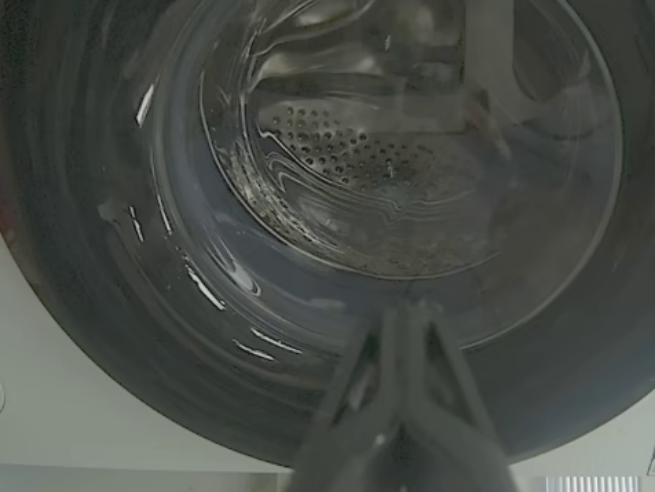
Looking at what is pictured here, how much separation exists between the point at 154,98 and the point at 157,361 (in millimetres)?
187

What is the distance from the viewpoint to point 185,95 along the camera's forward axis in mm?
475

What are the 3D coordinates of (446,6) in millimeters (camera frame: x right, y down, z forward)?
(73, -148, 416)

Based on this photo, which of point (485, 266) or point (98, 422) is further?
point (98, 422)

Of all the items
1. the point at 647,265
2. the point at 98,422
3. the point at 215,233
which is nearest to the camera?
the point at 647,265

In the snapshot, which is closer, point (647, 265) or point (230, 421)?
point (647, 265)

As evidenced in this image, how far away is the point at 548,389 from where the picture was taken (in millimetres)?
479

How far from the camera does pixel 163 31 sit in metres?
0.43

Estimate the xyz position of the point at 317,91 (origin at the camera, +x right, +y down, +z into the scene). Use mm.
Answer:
(-6, -105, 474)

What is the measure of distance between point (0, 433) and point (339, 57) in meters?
0.47

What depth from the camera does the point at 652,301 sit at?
0.43 metres

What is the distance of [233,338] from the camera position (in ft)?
1.68

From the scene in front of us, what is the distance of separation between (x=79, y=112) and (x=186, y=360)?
0.19 m

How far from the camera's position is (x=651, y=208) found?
0.41 meters

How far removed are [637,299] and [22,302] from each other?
18.39 inches

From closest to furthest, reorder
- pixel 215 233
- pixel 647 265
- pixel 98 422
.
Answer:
pixel 647 265 → pixel 215 233 → pixel 98 422

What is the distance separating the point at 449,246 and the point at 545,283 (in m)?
0.08

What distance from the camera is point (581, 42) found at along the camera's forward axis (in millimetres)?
397

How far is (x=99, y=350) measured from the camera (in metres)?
0.51

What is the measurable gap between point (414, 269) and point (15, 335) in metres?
0.33

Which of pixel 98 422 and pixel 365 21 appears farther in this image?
pixel 98 422

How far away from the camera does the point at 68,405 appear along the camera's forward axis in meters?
0.62

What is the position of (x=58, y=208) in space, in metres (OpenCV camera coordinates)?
(-0.171, -0.023, 0.463)
